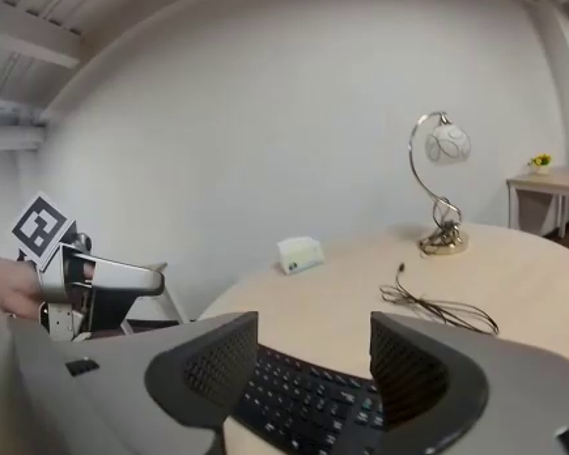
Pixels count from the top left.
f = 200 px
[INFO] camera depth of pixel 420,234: 62.0 cm.
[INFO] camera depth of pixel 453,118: 91.2 cm.
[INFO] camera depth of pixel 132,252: 153.7 cm.
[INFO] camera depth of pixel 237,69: 103.7 cm.
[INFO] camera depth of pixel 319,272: 58.7 cm.
